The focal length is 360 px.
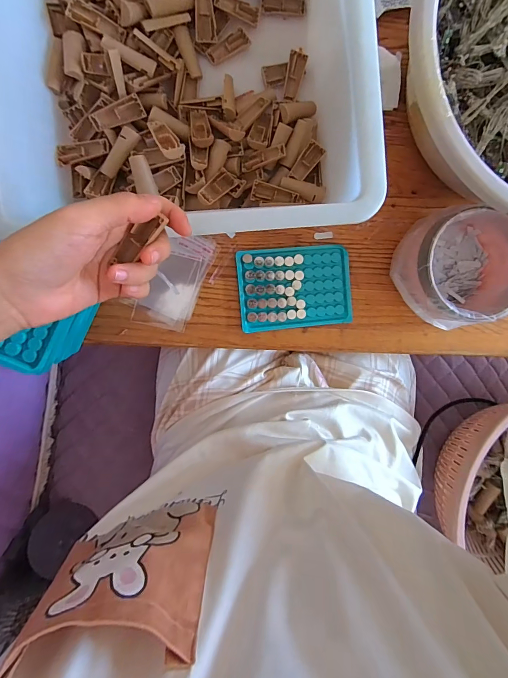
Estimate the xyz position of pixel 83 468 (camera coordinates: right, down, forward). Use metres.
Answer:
(-0.226, 0.168, 0.546)

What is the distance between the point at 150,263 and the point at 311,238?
0.236m

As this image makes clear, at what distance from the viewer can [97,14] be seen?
0.325 metres

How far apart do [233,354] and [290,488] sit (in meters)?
0.170

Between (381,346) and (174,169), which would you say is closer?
(174,169)

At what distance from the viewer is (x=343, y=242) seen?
41.5 cm

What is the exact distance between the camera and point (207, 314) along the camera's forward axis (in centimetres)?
42.8

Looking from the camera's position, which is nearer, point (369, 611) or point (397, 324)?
point (369, 611)

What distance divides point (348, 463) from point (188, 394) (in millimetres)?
201

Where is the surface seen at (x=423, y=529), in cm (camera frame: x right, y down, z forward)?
(15.0, 16.1, 32.4)

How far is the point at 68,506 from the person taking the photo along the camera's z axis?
567 millimetres

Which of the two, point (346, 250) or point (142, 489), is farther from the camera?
point (346, 250)

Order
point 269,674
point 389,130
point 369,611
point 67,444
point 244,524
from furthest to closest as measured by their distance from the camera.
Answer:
point 67,444, point 389,130, point 244,524, point 369,611, point 269,674

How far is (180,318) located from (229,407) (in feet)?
0.397

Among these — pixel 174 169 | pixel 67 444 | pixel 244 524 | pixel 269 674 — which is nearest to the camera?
pixel 269 674

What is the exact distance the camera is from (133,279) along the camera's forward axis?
241 millimetres

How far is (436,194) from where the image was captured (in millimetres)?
398

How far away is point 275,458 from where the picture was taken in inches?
14.23

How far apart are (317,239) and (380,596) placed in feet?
1.076

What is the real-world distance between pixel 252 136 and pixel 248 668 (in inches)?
16.30

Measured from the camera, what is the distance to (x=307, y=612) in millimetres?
239

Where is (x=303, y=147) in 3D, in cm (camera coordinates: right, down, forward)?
(5.6, -21.4, 36.7)

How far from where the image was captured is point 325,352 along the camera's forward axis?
476 millimetres
